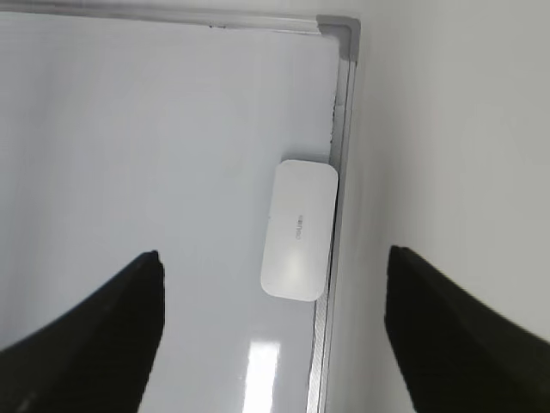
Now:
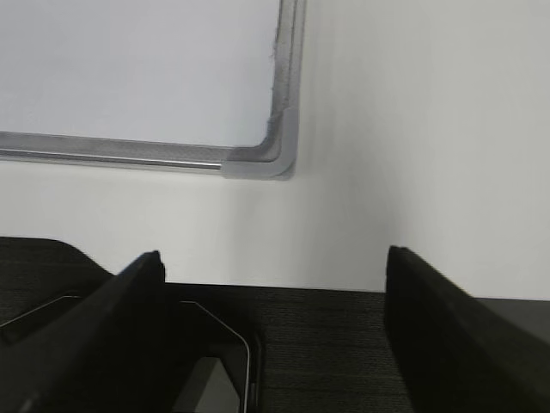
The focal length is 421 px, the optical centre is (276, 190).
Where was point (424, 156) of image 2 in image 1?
out of view
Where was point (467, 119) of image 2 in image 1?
out of view
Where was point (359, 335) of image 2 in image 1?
out of view
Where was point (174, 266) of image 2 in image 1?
out of view
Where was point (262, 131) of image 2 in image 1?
out of view
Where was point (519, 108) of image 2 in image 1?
out of view
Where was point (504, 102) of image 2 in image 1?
out of view
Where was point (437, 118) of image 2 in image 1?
out of view
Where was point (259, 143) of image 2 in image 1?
out of view
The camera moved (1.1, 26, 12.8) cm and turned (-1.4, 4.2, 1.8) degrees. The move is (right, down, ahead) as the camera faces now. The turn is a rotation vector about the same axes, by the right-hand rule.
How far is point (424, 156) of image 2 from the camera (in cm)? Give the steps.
Match in image 1: out of view, so can't triangulate
Estimated depth ~ 27.9 cm
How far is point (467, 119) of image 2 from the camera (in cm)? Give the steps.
Match in image 1: out of view, so can't triangulate
Estimated depth ~ 28.1 cm
